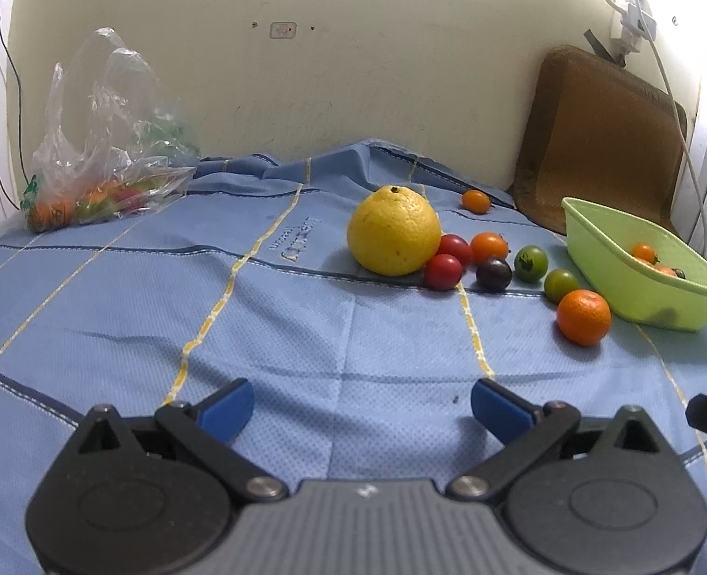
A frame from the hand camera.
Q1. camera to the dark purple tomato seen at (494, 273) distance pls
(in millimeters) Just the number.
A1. 232

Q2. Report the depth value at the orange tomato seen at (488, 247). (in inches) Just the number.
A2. 10.1

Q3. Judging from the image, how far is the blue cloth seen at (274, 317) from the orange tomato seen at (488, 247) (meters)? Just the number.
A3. 0.168

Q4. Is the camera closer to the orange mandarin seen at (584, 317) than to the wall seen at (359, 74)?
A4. yes

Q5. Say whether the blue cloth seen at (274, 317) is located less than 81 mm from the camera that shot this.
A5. no

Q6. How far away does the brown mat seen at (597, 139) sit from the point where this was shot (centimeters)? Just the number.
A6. 39.7

